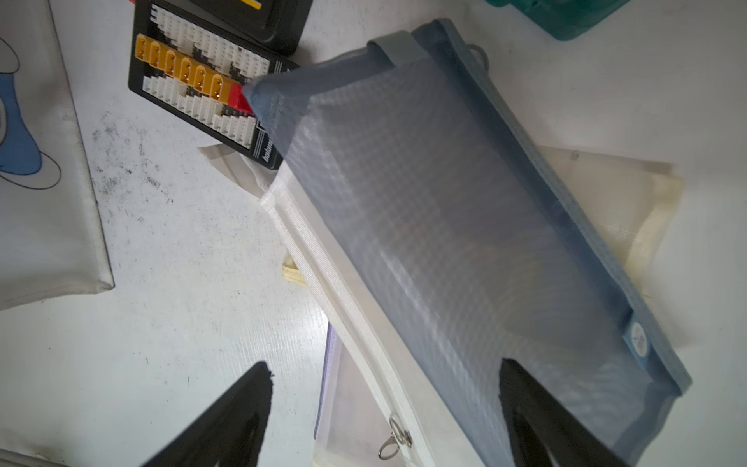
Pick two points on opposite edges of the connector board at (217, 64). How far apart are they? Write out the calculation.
Actual span ~ 7.1 cm
Opposite edges: (188, 121), (234, 33)
Span in pixels = sqrt((234 - 188)**2 + (121 - 33)**2) = 99 px
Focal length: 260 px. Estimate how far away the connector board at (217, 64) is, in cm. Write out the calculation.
Depth = focal length * actual span / span in pixels = 260 * 7.1 / 99 = 18.6 cm
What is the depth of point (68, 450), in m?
0.40
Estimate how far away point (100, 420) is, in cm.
35.1
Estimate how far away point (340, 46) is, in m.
0.17
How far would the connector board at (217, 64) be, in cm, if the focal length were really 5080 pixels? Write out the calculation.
Depth = focal length * actual span / span in pixels = 5080 * 7.1 / 99 = 364.3 cm
